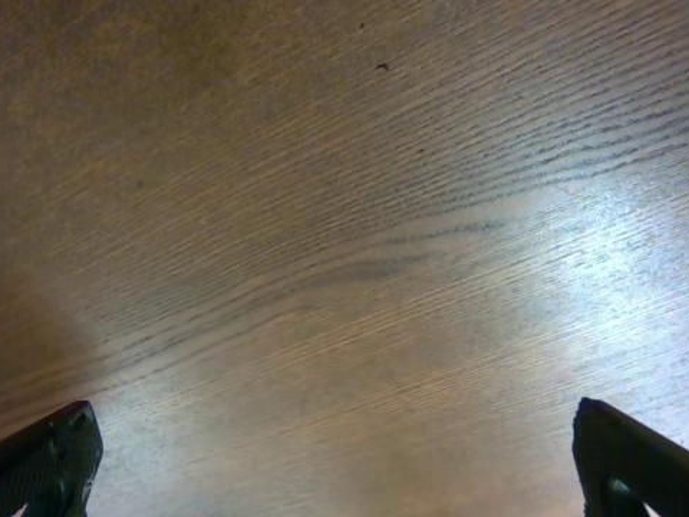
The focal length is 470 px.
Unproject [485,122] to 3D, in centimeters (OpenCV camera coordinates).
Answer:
(5.5, -5.3, 18.5)

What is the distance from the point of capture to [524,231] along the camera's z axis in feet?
0.69

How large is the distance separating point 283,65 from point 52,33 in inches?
3.31

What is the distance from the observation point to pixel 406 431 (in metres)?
0.27

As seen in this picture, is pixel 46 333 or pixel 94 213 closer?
pixel 94 213

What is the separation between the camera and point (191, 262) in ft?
0.69

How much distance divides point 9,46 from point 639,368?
0.32m

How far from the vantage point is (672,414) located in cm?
27.1

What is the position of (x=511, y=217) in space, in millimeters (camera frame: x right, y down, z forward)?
(73, -18, 206)

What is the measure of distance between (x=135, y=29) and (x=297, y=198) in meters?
0.09

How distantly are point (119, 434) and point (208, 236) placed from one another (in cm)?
14.9

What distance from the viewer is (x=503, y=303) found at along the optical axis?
0.751 feet

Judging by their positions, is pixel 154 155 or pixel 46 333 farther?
pixel 46 333

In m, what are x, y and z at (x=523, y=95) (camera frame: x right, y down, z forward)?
(0.068, -0.062, 0.180)

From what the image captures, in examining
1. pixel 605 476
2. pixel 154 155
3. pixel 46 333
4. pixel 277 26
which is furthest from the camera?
pixel 46 333

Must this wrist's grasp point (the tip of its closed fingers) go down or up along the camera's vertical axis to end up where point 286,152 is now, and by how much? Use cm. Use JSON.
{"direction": "up", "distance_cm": 7.7}

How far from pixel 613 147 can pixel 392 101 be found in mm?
92

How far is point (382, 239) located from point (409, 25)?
8.6 centimetres

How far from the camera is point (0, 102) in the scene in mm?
173

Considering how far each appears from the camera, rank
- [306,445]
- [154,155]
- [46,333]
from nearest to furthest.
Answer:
[154,155] → [46,333] → [306,445]

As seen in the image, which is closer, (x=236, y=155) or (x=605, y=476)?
(x=605, y=476)

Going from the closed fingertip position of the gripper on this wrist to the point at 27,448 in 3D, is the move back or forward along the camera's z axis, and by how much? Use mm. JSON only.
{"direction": "back", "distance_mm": 24}

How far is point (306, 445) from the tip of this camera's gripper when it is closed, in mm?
197

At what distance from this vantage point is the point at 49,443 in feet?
0.25

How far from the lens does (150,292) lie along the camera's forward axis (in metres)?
0.22

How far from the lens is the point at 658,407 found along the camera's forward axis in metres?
0.27

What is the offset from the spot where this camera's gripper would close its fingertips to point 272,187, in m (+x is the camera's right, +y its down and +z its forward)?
(-0.026, -0.064, 0.100)
